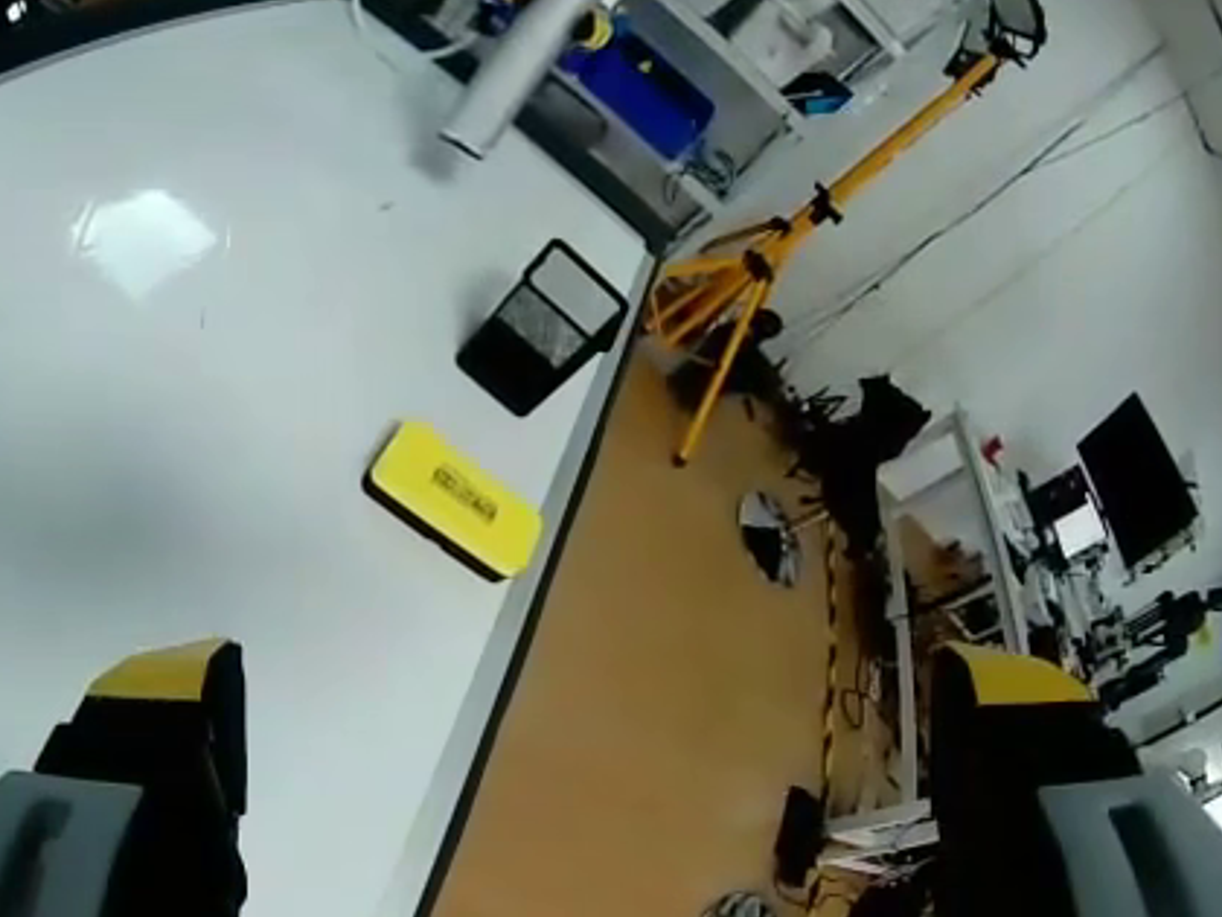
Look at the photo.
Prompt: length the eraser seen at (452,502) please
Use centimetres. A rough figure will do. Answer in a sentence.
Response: Tip to tip, the eraser seen at (452,502) measures about 11 cm.

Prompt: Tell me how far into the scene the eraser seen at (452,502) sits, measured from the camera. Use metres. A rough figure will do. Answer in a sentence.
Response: The distance between the lens and the eraser seen at (452,502) is 0.35 m.

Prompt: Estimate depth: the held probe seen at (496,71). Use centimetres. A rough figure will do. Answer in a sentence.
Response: From where the picture was taken, the held probe seen at (496,71) is about 44 cm away.

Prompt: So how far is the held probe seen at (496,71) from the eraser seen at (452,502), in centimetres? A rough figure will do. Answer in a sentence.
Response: A string stretched from the held probe seen at (496,71) to the eraser seen at (452,502) would measure 33 cm.

